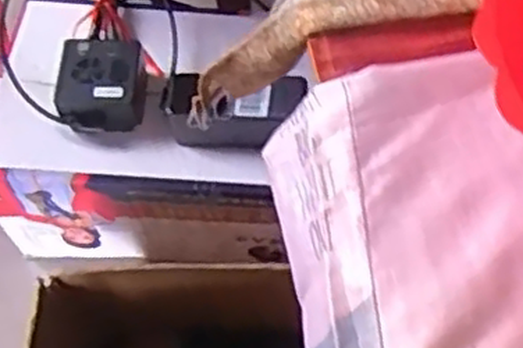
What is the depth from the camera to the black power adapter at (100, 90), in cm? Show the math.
Opposite edges: (98, 36), (98, 133)
Physical span parallel to the image plane ≈ 9.3 cm
Span in pixels = 133 − 36 = 97 px
Focal length ≈ 790 px
Distance from the camera = focal length × physical span ÷ span in pixels = 790 × 9.3 ÷ 97 = 75.7 cm
